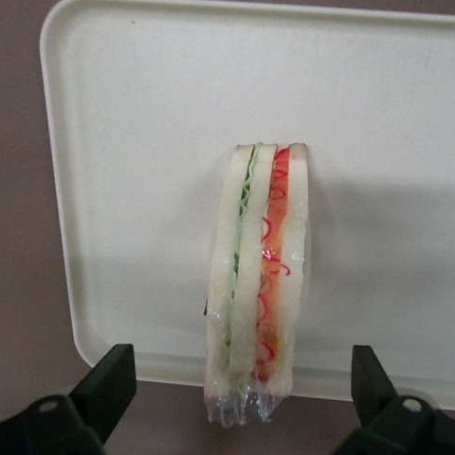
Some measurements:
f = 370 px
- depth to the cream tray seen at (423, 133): 0.23m
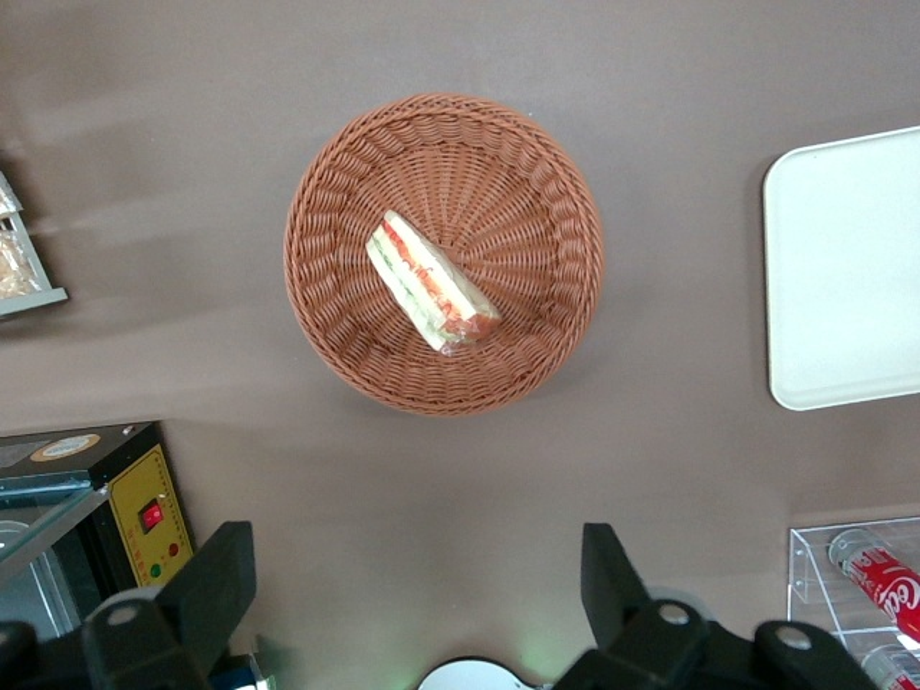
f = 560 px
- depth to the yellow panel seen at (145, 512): 0.57m
